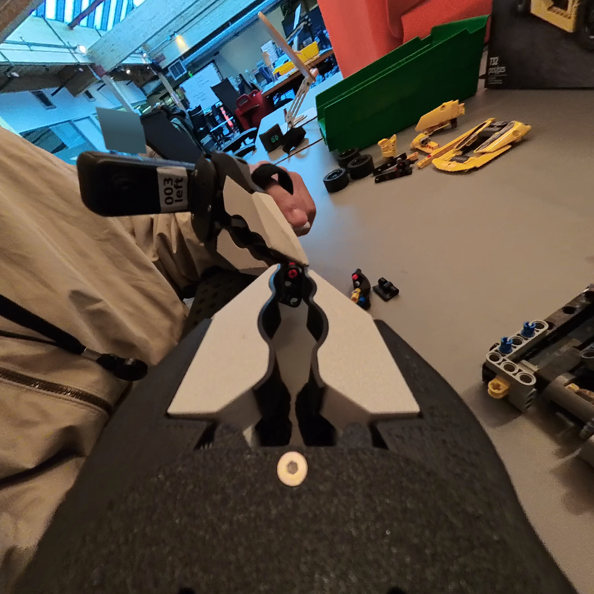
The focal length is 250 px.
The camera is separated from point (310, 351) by 23.9 cm.
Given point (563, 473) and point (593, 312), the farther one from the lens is point (593, 312).
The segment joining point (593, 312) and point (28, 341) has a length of 43.2 cm.
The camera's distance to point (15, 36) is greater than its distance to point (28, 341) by 373.4 cm.
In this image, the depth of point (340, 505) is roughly 4.5 cm.
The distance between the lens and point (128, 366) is 26.4 cm.
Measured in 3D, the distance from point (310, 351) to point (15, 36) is 717.5 cm.
